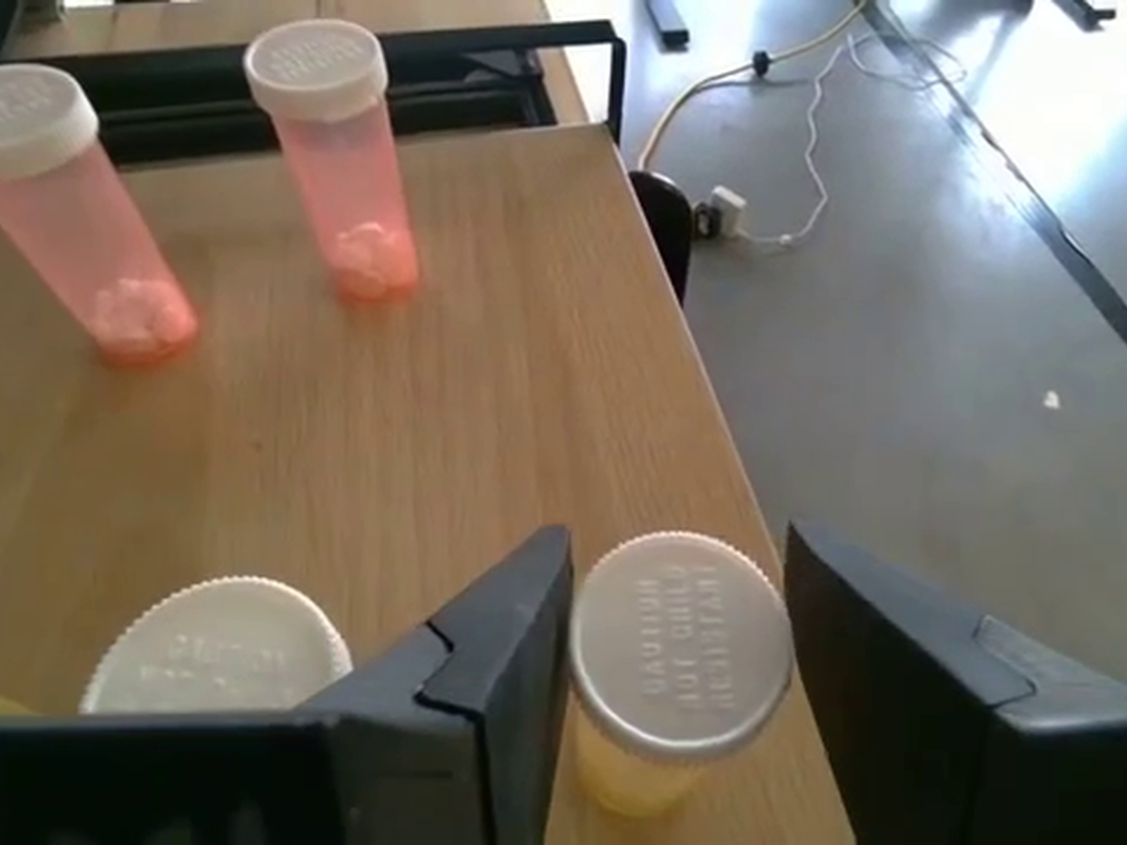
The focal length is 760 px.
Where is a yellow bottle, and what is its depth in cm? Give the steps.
Position in the image: (679, 653)
Opposite edges: (574, 674), (790, 674)
Apparent span = 790 − 574 = 216 px
Physical span ≈ 2.4 cm
Distance from the camera = focal length × physical span ÷ apparent span = 760 × 2.4 ÷ 216 = 8.4 cm
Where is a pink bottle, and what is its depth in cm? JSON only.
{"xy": [5, 120], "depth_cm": 13.4}
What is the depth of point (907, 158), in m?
1.878
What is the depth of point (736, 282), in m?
1.600
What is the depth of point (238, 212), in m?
0.208
